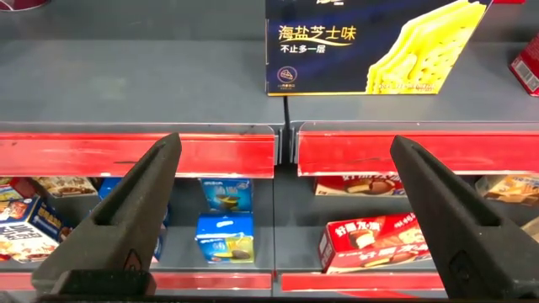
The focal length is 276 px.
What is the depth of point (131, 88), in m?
0.264
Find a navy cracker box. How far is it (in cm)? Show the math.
Position in the image: (370, 46)
Edges: (265, 47), (464, 47)
Apparent size = 464 - 265 = 199 px
Physical size ≈ 15.6 cm
Depth = focal length × physical size / apparent size = 276 × 15.6 / 199 = 21.6 cm
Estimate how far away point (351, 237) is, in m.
0.479
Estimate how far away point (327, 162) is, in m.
0.236
